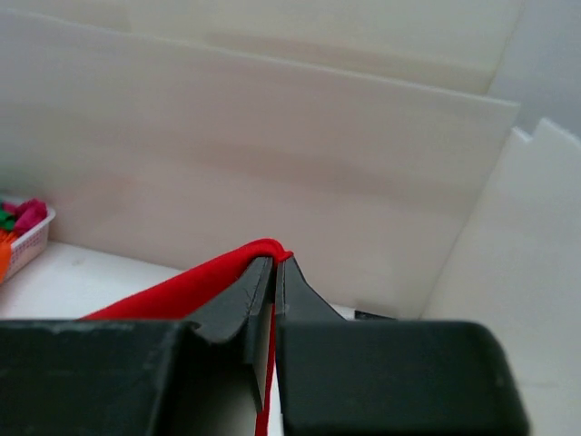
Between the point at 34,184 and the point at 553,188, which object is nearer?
the point at 553,188

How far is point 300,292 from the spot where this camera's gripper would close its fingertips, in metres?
0.05

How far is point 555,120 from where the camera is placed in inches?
24.97

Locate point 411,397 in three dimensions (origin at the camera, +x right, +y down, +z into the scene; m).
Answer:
(0.010, 0.015, 0.030)

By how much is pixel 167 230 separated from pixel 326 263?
1.261ft

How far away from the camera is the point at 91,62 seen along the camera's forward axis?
64.7cm

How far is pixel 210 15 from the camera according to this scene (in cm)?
63.0

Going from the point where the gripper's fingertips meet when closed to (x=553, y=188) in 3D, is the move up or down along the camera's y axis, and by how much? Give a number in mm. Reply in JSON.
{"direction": "up", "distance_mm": 66}

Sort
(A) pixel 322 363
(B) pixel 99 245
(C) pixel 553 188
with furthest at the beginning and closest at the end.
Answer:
(B) pixel 99 245, (C) pixel 553 188, (A) pixel 322 363

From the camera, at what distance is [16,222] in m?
0.83

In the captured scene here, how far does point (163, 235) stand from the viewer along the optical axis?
0.85 metres

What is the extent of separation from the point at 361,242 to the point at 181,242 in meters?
0.43

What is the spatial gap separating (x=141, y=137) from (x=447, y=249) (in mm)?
686

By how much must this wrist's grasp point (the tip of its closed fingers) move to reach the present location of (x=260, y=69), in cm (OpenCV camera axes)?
(-4.7, -28.5, 46.9)

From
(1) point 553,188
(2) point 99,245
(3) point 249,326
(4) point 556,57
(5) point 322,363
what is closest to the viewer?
(5) point 322,363

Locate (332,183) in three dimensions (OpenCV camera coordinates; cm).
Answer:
(8.5, -8.0, 72.2)

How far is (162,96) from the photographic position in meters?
0.67

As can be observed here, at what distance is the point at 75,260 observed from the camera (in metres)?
0.89

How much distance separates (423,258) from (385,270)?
8.9cm

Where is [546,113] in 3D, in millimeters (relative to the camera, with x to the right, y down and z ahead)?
(460, -197, 633)

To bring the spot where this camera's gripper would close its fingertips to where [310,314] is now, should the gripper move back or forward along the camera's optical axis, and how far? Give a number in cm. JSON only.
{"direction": "back", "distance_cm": 6.6}

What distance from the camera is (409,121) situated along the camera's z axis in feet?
2.08

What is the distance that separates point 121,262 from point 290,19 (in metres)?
0.69

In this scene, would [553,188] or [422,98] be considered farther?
[422,98]

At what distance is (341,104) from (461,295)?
1.438 ft

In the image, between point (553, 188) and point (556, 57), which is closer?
point (553, 188)

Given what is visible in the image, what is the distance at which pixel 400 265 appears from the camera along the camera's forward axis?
2.672 feet
